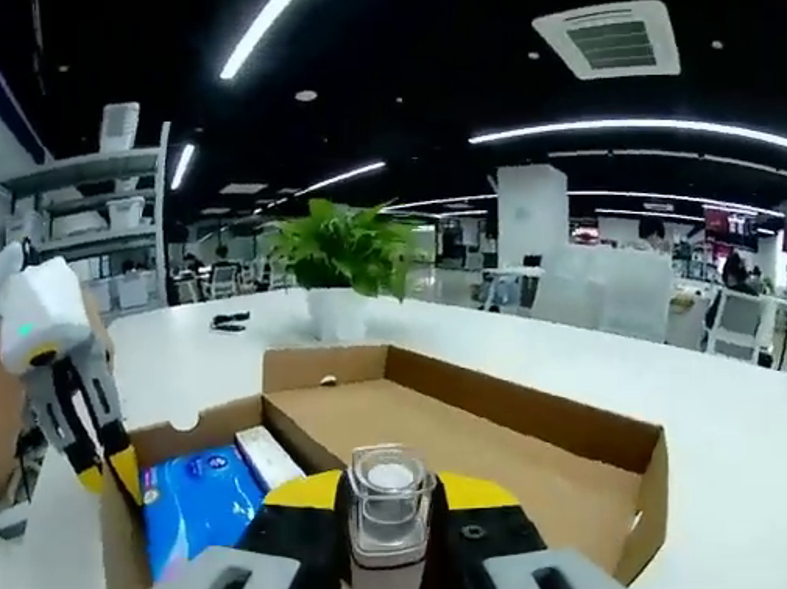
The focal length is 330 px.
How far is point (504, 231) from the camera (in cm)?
483.1
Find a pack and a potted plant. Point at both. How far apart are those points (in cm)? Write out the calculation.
Pack: at (200, 496), depth ≈ 18.2 cm
Potted plant: at (349, 259), depth ≈ 70.2 cm
Gap across the image ≈ 27.2 cm
Depth gap = 70.2 − 18.2 = 52.0 cm
Distance = √(gap across the image² + depth gap²) = √(27.2² + 52.0²) = 58.7 cm
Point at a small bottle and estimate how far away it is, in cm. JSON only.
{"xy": [388, 547], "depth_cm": 9.9}
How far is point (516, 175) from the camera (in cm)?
454.5
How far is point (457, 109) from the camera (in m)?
2.890
